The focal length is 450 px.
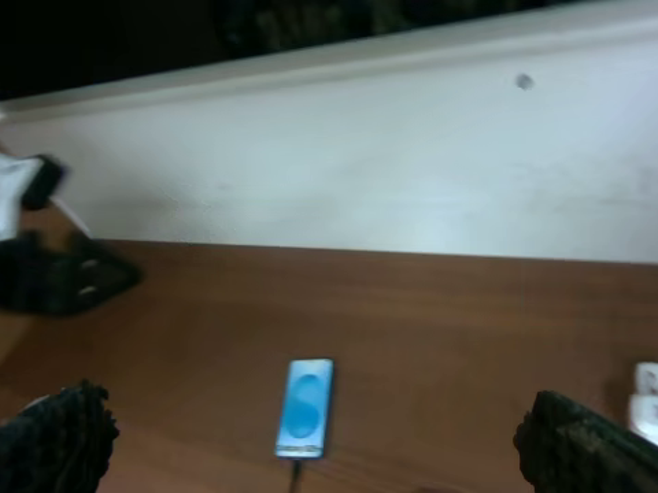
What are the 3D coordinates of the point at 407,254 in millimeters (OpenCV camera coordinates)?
(150, 14, 854)

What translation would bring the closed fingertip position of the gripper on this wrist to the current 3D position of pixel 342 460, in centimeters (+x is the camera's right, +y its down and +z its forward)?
(2.0, 26.9, 53.4)

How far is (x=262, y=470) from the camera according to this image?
0.65 m

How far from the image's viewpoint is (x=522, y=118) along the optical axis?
1.920ft

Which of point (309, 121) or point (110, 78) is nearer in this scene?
point (309, 121)

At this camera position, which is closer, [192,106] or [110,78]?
[192,106]

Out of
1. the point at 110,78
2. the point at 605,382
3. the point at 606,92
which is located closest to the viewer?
the point at 606,92

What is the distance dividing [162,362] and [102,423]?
2.666 ft

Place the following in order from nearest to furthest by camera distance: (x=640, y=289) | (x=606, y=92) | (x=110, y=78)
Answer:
(x=606, y=92) < (x=640, y=289) < (x=110, y=78)

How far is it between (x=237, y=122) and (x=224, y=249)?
0.36 meters

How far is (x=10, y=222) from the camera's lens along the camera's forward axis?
0.34 meters

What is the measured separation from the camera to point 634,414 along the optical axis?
528 mm

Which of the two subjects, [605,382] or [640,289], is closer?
[605,382]

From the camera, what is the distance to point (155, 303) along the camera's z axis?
950mm

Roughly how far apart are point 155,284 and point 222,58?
20.80 inches

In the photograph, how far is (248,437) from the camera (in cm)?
68.9

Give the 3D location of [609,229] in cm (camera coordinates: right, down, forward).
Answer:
(42.7, -2.6, 68.2)

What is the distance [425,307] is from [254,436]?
348 mm

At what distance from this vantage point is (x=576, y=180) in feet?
2.08

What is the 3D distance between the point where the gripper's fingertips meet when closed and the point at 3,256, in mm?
342

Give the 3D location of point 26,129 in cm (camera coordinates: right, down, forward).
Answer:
(-63.5, -24.6, 91.2)

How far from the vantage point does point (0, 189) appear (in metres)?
0.35

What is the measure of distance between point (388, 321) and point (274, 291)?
0.796ft

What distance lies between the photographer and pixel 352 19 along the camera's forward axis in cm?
60.6

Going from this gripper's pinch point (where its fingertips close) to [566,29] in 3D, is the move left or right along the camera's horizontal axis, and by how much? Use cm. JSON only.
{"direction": "right", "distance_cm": 27.0}

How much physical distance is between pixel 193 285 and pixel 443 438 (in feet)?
1.94

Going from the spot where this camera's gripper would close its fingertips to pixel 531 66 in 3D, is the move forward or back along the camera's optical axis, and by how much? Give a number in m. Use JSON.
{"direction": "forward", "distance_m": 0.438}
